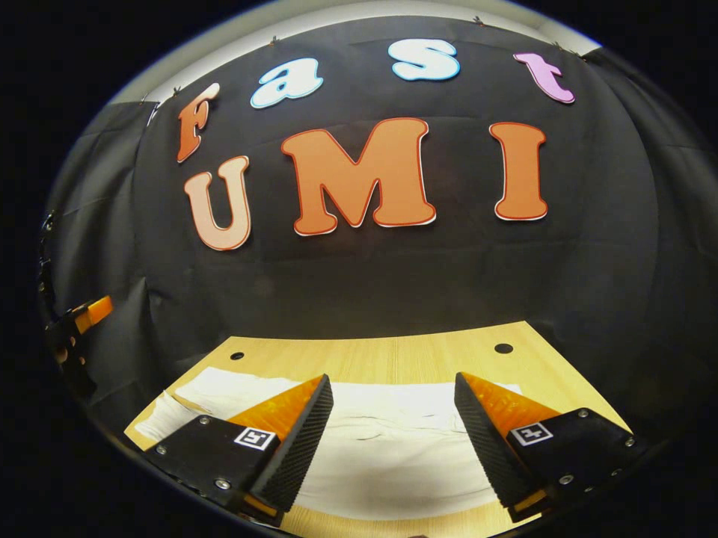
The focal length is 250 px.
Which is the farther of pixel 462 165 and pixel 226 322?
pixel 226 322

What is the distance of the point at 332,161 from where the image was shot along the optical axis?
568mm

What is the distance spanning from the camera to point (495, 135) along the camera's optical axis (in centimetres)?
46.2

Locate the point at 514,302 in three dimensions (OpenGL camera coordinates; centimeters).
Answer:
(49.8, -12.1, -64.8)

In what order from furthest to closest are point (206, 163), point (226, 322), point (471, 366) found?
point (226, 322), point (206, 163), point (471, 366)

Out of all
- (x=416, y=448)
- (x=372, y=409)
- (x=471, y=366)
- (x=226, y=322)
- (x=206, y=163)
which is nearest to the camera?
(x=416, y=448)

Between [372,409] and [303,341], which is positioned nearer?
[372,409]

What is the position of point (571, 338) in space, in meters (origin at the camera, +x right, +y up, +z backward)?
(0.756, -0.286, -0.567)

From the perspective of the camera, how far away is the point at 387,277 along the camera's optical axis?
0.672 metres

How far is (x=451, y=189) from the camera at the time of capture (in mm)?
551

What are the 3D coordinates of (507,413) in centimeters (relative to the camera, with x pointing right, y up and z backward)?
(6.9, -8.0, -7.8)

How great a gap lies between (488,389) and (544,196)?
68.1 centimetres

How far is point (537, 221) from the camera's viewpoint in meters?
0.537

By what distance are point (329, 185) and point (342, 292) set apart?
1.141 feet

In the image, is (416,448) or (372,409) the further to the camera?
(372,409)

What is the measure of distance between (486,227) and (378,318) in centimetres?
44.5

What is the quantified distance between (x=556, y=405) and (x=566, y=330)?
46.8cm

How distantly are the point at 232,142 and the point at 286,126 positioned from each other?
0.660 ft

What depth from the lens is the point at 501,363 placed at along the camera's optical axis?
0.491 metres

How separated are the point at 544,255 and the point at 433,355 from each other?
0.489 meters

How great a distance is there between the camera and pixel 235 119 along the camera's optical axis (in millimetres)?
563

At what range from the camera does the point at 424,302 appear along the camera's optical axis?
0.687 meters

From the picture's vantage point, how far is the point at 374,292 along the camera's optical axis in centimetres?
69.5
